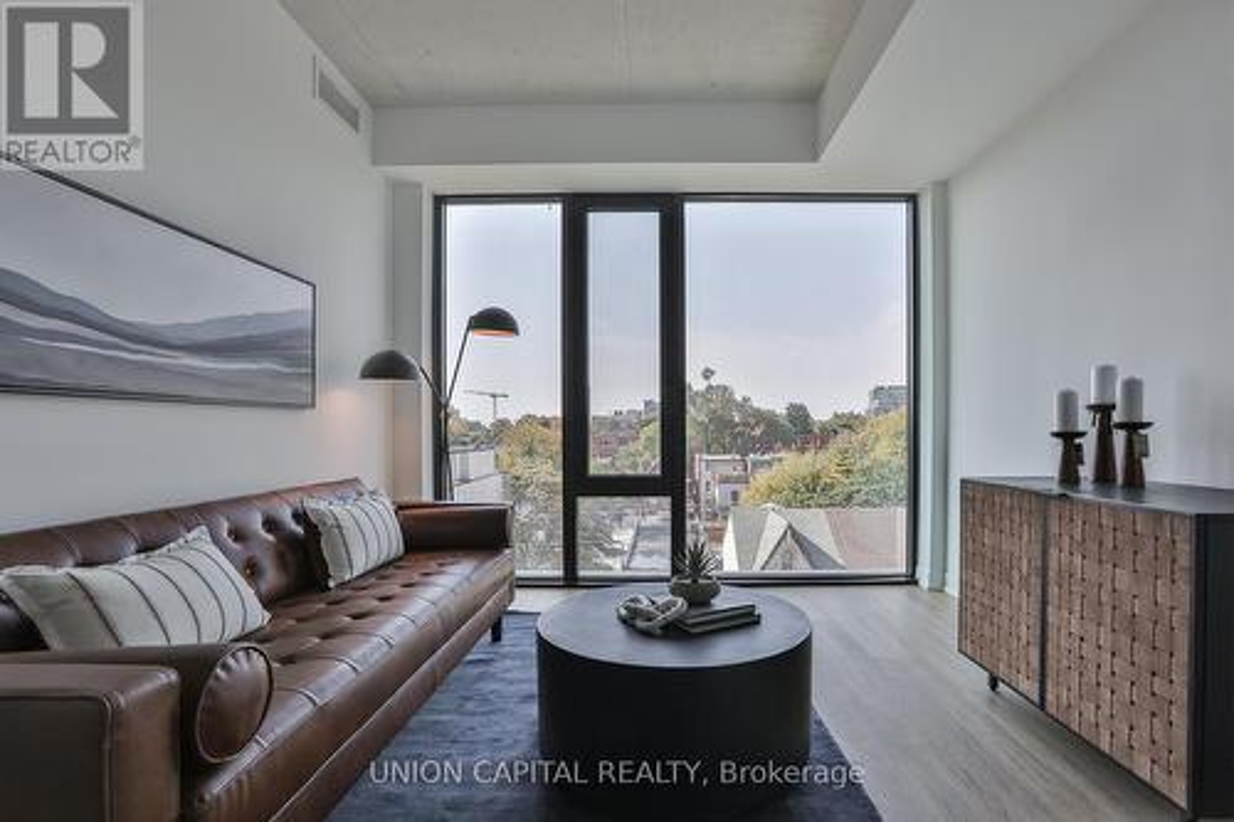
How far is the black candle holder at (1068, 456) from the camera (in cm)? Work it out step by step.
Opposite edges: (1068, 430), (1068, 489)
Physical size ≈ 22.8 cm
Size in the image = 489 − 430 = 59 px
Focal length ≈ 700 px
Depth = focal length × physical size / size in the image = 700 × 22.8 / 59 = 270.5 cm
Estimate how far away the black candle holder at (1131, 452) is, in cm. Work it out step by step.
Opposite edges: (1133, 421), (1133, 490)
Physical size ≈ 24.0 cm
Size in the image = 490 − 421 = 69 px
Depth = focal length × physical size / size in the image = 700 × 24.0 / 69 = 243.5 cm
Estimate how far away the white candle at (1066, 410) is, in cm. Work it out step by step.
Opposite edges: (1067, 388), (1066, 432)
Physical size ≈ 17.8 cm
Size in the image = √((1067 − 1066)² + (432 − 388)²) = 44 px
Depth = focal length × physical size / size in the image = 700 × 17.8 / 44 = 283.2 cm
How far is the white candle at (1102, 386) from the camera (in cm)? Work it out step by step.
Opposite edges: (1104, 364), (1103, 404)
Physical size ≈ 15.1 cm
Size in the image = √((1104 − 1103)² + (404 − 364)²) = 40 px
Depth = focal length × physical size / size in the image = 700 × 15.1 / 40 = 264.2 cm
